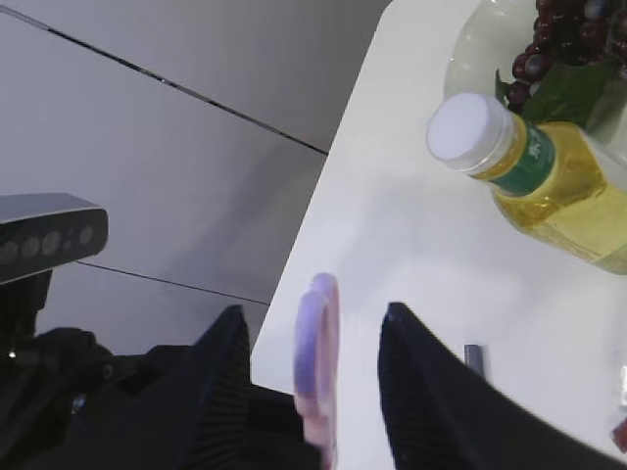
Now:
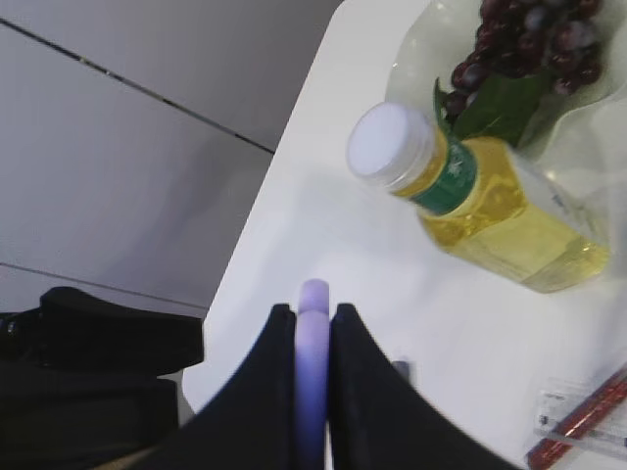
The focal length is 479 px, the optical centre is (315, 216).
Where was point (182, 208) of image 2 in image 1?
[238, 211]
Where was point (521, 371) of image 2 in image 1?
[598, 352]
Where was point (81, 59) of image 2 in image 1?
[141, 69]
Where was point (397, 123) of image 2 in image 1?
[478, 111]
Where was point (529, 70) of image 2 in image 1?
[594, 56]
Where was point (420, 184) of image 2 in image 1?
[502, 167]
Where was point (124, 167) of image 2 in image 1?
[184, 174]
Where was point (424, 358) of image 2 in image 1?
[495, 344]
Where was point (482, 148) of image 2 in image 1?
[557, 132]
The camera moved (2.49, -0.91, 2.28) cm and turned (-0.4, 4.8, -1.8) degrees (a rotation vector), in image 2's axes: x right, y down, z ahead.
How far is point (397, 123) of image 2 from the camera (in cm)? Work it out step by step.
Same point in image 1: (478, 111)
Lens distortion: small
Corrected for the turn = (478, 111) rotated by (0.4, -4.8, 1.8) degrees = (438, 115)
Parallax in x = 438 - 397 = 41 px
Pixels from centre = 438 - 315 = 123 px
Depth = (focal length * move right - pixels from centre * move ahead) / parallax = (479 * 2.49 - 123 * 2.28) / 41 = (1192.71 - 280.44) / 41 = 912.27 / 41 = 22.3 cm
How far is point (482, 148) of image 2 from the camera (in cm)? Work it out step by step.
Same point in image 1: (557, 132)
Lens distortion: small
Corrected for the turn = (557, 132) rotated by (0.4, -4.8, 1.8) degrees = (511, 139)
Parallax in x = 511 - 482 = 29 px
Pixels from centre = 511 - 315 = 196 px
Depth = (focal length * move right - pixels from centre * move ahead) / parallax = (479 * 2.49 - 196 * 2.28) / 29 = (1192.71 - 446.88) / 29 = 745.83 / 29 = 25.7 cm
